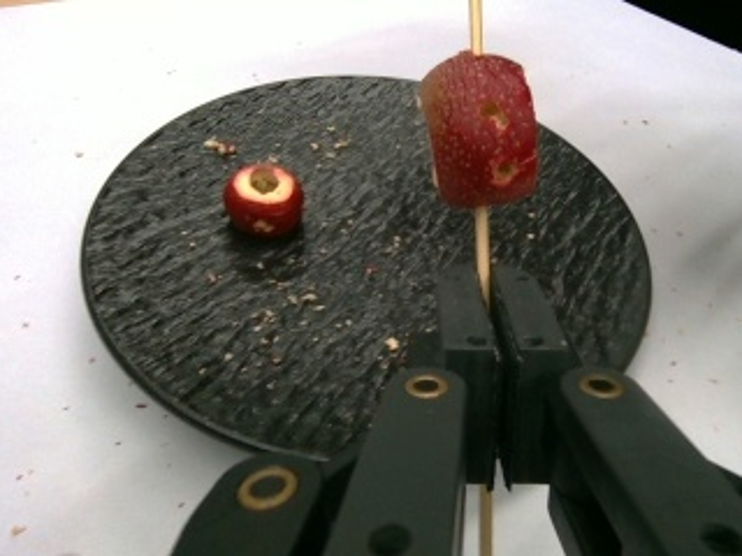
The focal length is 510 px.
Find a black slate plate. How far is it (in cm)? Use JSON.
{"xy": [246, 323], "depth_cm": 16.4}
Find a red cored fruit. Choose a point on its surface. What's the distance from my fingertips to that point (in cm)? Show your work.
Where the fingertips would meet: at (472, 311), depth ≈ 11.4 cm
Red cored fruit: at (263, 191), depth ≈ 19.5 cm
Forward = object depth − fingertip depth = 19.5 − 11.4 = 8.1 cm
Right of the fingertips ≈ -7.4 cm
Down from the fingertips ≈ -4.1 cm
Total distance = √(forward² + right² + down²) = √(8.1² + (-7.4)² + (-4.1)²) = 11.7 cm
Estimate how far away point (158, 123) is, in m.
0.253
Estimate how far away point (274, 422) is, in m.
0.135
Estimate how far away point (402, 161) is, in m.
0.241
